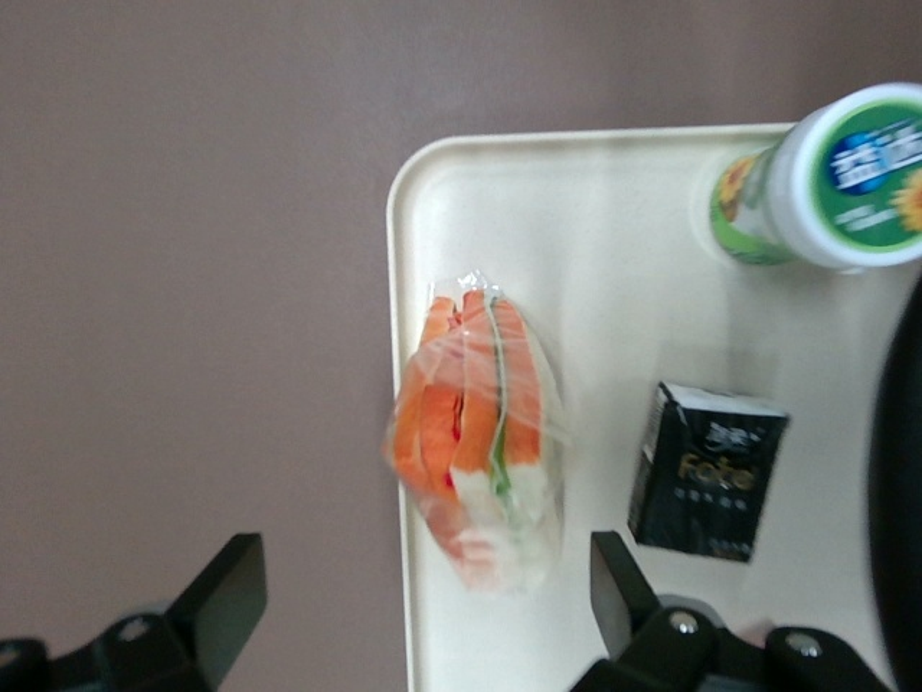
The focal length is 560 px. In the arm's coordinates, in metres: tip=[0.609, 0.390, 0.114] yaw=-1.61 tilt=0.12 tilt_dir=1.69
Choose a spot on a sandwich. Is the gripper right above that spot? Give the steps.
Sandwich: at (479, 440)
Spot straight below the gripper: (447, 498)
Error right in the image ≈ 0.010 m
Error up in the image ≈ 0.019 m
Image right, in the arm's axes = (cos(yaw), sin(yaw)) = (cos(-1.61), sin(-1.61)) = (-0.039, -0.999)
Image up, in the arm's axes = (-sin(yaw), cos(yaw)) = (0.999, -0.039)
Move = error right × image right + error up × image up = 0.010 × (-0.039, -0.999) + 0.019 × (0.999, -0.039) = (0.019, -0.011) m
Goal = tip + move = (0.609, 0.390) + (0.019, -0.011) = (0.628, 0.379) m
Distance to move = √(0.019² + (-0.011)²) = 0.022 m
Lined up (within 0.02 m)? 0.022 ≥ 0.02, so no
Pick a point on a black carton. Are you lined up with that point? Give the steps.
Black carton: at (706, 470)
Spot straight below the gripper: (447, 498)
Error right in the image ≈ 0.103 m
Error up in the image ≈ -0.016 m, after correcting for the viewing angle (in raw pixels, the point is above the landing spot)
Image right, in the arm's axes = (cos(yaw), sin(yaw)) = (cos(-1.61), sin(-1.61)) = (-0.039, -0.999)
Image up, in the arm's axes = (-sin(yaw), cos(yaw)) = (0.999, -0.039)
Move = error right × image right + error up × image up = 0.103 × (-0.039, -0.999) + (-0.016) × (0.999, -0.039) = (-0.020, -0.102) m
Goal = tip + move = (0.609, 0.390) + (-0.020, -0.102) = (0.589, 0.288) m
Distance to move = √((-0.020)² + (-0.102)²) = 0.104 m
Lined up (within 0.02 m)? 0.104 ≥ 0.02, so no
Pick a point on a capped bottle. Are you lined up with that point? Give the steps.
Capped bottle: at (821, 195)
Spot straight below the gripper: (447, 498)
Error right in the image ≈ 0.115 m
Error up in the image ≈ 0.095 m
Image right, in the arm's axes = (cos(yaw), sin(yaw)) = (cos(-1.61), sin(-1.61)) = (-0.039, -0.999)
Image up, in the arm's axes = (-sin(yaw), cos(yaw)) = (0.999, -0.039)
Move = error right × image right + error up × image up = 0.115 × (-0.039, -0.999) + 0.095 × (0.999, -0.039) = (0.090, -0.119) m
Goal = tip + move = (0.609, 0.390) + (0.090, -0.119) = (0.699, 0.271) m
Distance to move = √(0.090² + (-0.119)²) = 0.149 m
Lined up (within 0.02 m)? 0.149 ≥ 0.02, so no
